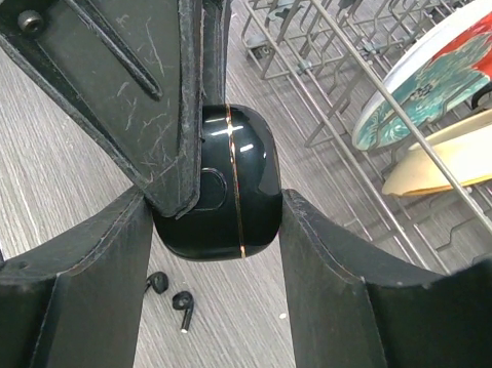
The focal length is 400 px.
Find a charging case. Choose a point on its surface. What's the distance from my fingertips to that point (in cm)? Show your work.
Where the fingertips would meet: at (214, 198), depth ≈ 14.9 cm
Charging case: at (231, 173), depth ≈ 12.7 cm
Ahead = object depth − fingertip depth = 12.7 − 14.9 = -2.2 cm
Right of the fingertips ≈ 0.6 cm
Down from the fingertips ≈ -1.1 cm
Straight-line distance = √(ahead² + right² + down²) = √((-2.2)² + 0.6² + (-1.1)²) = 2.5 cm
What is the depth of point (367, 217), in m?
0.41
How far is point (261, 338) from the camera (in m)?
0.34
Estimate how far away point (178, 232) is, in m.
0.13
